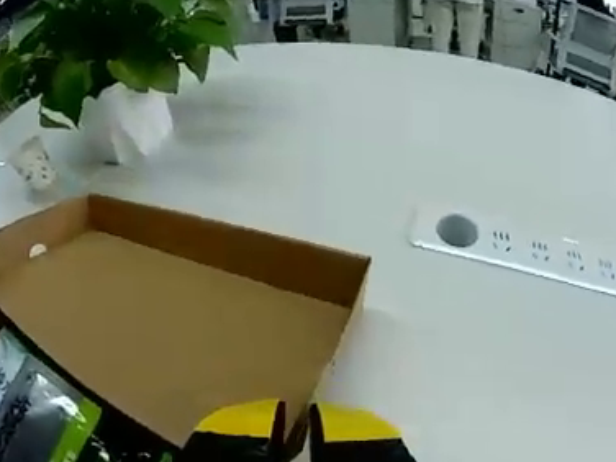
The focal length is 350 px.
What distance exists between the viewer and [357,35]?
103.06 inches

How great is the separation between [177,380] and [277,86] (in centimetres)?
55.6

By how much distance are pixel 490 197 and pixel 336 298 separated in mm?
215

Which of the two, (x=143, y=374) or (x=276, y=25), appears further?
(x=276, y=25)

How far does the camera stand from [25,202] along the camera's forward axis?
17.51 inches

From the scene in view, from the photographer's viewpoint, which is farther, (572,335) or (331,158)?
(331,158)

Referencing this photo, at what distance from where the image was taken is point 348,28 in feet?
8.595

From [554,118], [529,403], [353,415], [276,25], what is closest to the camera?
[353,415]

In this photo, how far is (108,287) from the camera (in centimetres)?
23.4

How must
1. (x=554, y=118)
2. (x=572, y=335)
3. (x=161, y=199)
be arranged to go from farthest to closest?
(x=554, y=118) > (x=161, y=199) > (x=572, y=335)

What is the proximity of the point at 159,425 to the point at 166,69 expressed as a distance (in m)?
0.402

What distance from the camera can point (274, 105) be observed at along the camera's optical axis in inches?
20.90

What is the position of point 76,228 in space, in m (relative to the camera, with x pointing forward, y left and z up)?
(0.306, 0.244, 0.004)

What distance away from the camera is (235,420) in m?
0.090

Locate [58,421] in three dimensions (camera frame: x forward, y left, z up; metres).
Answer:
(0.142, 0.147, -0.113)

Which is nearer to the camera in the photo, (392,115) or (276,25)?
(392,115)

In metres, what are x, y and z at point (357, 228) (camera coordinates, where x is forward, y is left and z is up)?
(0.323, -0.047, 0.002)

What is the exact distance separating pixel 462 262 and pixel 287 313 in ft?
0.526

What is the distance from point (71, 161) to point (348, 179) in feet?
1.625

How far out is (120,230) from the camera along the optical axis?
31.0 cm

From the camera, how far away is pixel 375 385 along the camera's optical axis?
0.712 feet

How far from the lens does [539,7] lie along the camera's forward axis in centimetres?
180.2

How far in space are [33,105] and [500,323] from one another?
5.020ft
